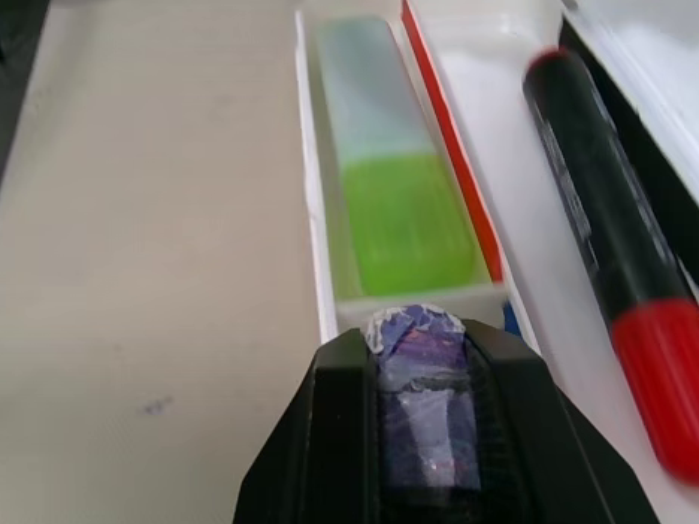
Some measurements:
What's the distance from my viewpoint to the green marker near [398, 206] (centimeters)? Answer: 13.8 centimeters
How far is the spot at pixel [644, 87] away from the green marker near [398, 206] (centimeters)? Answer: 10.1 centimeters
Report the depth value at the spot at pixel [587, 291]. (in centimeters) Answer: 14.6 centimeters
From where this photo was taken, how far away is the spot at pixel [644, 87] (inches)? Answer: 7.2 inches
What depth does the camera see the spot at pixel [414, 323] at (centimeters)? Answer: 8.6 centimeters
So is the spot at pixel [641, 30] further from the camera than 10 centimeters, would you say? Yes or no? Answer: yes
